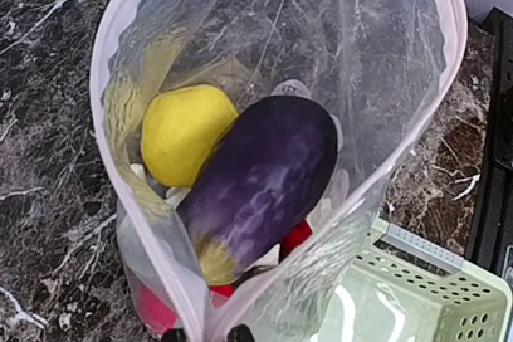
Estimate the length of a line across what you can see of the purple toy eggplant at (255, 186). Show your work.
True size ≈ 5.9 cm
Opposite edges: (213, 153), (299, 221)
Apparent size = √((299 − 213)² + (221 − 153)²) = 110 px
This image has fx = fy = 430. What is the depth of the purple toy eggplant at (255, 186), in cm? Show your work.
Distance from the camera = focal length × true size ÷ apparent size = 430 × 5.9 ÷ 110 = 23.1 cm
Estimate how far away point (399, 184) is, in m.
0.426
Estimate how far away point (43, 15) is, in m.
0.524
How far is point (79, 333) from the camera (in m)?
0.339
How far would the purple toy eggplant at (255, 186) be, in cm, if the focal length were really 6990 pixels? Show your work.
Distance from the camera = focal length × true size ÷ apparent size = 6990 × 5.9 ÷ 110 = 374.9 cm
